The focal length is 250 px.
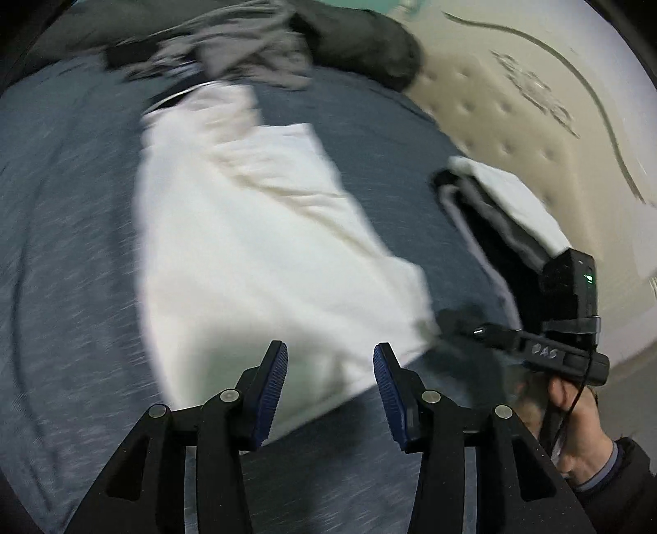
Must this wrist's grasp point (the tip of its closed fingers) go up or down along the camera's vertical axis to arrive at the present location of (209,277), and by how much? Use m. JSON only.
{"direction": "up", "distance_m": 0.039}

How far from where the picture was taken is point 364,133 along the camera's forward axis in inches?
16.49

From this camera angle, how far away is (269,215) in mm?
215

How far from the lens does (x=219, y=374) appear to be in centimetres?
14.1

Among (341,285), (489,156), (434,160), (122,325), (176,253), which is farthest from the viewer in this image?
(489,156)

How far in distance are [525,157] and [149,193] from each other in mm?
854

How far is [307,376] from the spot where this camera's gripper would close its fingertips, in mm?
51

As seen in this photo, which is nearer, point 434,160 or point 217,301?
point 217,301

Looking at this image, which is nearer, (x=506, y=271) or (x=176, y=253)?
(x=176, y=253)

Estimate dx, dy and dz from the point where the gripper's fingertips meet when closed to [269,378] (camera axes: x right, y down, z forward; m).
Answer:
(-0.021, -0.001, -0.047)

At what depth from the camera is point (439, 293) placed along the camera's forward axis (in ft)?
0.928

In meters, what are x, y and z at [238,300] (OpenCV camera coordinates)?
(-0.062, 0.012, 0.168)

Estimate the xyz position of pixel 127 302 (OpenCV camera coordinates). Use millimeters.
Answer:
(-134, 13, 130)

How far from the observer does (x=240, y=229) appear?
194 millimetres

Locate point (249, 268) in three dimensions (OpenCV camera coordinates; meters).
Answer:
(-0.059, -0.011, 0.184)

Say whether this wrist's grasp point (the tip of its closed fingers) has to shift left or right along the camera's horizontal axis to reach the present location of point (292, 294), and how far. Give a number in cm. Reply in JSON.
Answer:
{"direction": "left", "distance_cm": 2.7}

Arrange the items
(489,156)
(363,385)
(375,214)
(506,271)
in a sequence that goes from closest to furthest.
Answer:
(363,385)
(375,214)
(506,271)
(489,156)

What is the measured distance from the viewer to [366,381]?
186mm

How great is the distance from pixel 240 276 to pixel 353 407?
12.8 centimetres

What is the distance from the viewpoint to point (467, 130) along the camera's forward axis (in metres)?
0.622

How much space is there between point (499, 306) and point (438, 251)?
0.474 feet

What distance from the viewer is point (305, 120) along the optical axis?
1.140 feet

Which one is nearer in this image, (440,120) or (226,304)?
(226,304)

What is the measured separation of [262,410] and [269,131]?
30.8cm

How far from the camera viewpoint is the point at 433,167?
480 mm

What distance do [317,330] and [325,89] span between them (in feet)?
1.861

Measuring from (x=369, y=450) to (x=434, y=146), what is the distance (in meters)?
0.660
